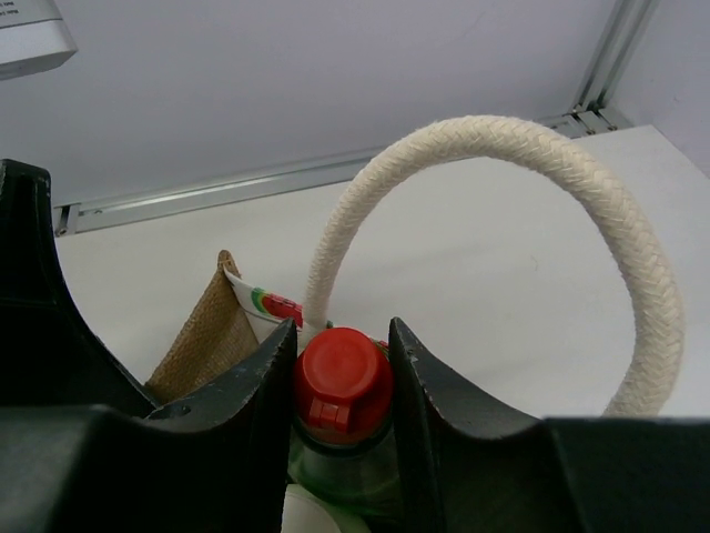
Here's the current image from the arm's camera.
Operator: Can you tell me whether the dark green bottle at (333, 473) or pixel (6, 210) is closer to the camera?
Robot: pixel (6, 210)
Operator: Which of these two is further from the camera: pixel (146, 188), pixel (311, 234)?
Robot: pixel (146, 188)
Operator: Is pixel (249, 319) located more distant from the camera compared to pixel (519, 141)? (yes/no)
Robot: yes
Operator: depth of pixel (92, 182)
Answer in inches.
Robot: 18.7 in
